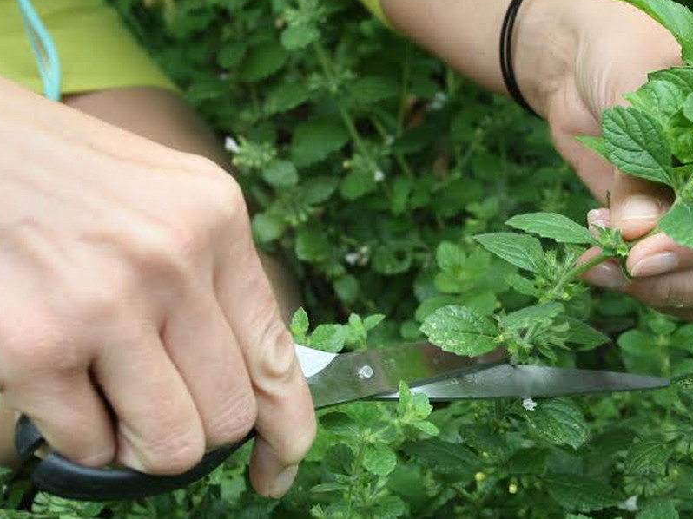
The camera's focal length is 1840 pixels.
Question: depth of the scissor blade seen at column 532, row 383
Answer: 55.9 cm.

Question: Who is nearer to the camera, the black elastic bracelet seen at column 514, row 9 or the scissors seen at column 342, row 389?
Answer: The scissors.

Question: What is the maximum extent of the scissor blade seen at column 532, row 383?
Answer: 8.9 cm.

